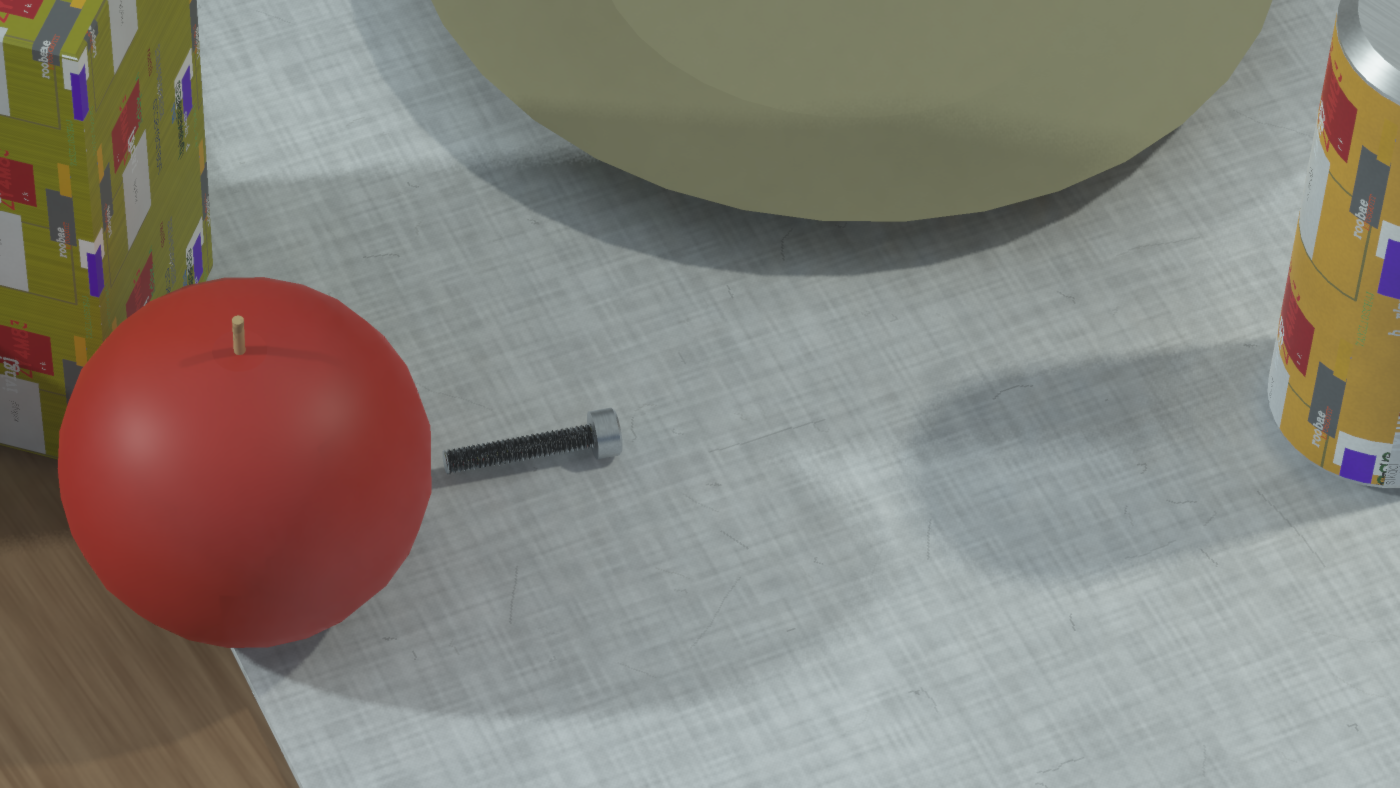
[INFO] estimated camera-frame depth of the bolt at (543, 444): 116.6cm.
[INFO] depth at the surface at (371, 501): 109.3cm.
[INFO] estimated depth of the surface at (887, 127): 123.6cm.
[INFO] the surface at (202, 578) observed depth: 108.8cm.
